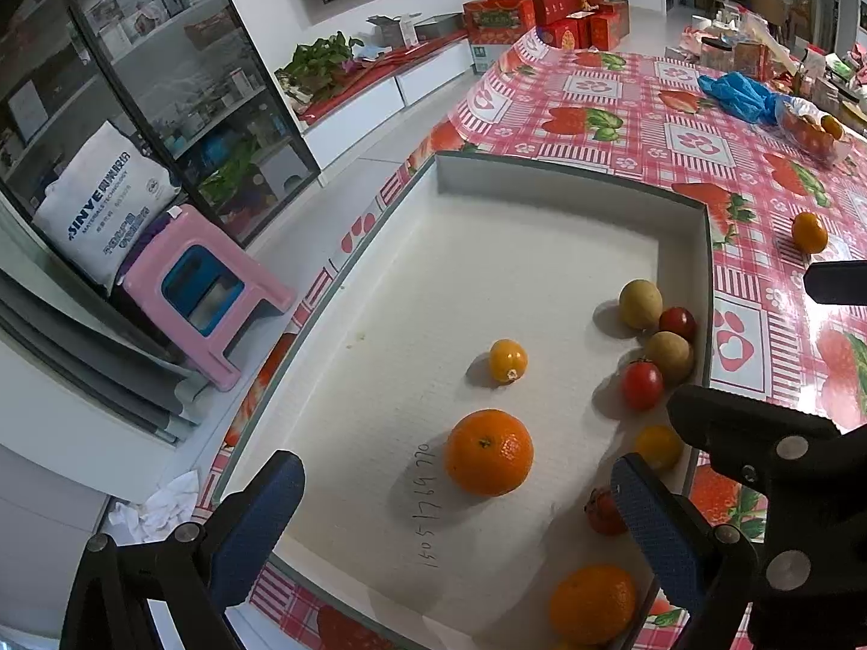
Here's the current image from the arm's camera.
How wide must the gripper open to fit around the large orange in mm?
39 mm
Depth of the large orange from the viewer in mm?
148 mm
